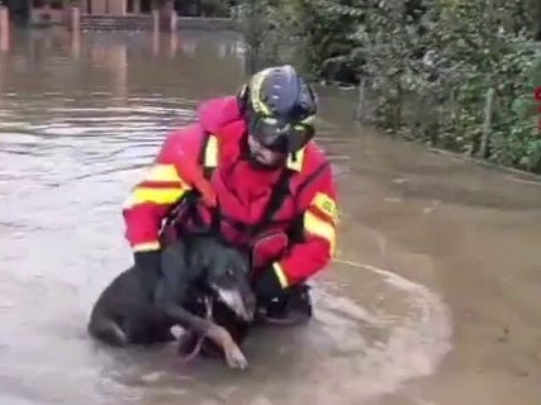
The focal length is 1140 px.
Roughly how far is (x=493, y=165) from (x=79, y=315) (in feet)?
19.4

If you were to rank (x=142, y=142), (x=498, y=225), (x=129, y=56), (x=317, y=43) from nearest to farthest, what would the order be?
(x=498, y=225), (x=142, y=142), (x=317, y=43), (x=129, y=56)

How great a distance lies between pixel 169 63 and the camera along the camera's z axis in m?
26.4

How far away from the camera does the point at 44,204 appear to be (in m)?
8.78

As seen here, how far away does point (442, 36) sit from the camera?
39.3ft

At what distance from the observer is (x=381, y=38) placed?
1311 cm

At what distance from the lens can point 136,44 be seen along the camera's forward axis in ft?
115

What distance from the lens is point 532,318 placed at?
6.30 m

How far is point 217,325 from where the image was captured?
5190 mm

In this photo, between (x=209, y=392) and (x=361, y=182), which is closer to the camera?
(x=209, y=392)

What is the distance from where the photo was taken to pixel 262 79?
192 inches

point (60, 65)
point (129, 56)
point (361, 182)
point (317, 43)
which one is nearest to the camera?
point (361, 182)

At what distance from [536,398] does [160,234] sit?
6.09 feet

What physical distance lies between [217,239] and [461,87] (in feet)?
22.7

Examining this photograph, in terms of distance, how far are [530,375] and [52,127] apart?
28.9 feet

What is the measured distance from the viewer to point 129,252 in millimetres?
7468

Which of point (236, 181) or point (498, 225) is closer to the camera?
point (236, 181)

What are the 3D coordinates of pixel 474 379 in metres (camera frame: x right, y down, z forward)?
(0.96, 0.83, 5.36)

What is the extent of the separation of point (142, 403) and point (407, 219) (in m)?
4.28

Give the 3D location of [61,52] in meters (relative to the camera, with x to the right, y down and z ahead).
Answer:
(-5.25, -3.77, 28.53)

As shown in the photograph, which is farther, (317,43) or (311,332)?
(317,43)

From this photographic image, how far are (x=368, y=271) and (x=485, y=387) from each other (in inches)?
83.6

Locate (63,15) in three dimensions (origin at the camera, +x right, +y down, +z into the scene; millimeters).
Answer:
(-8319, -7521, 45802)
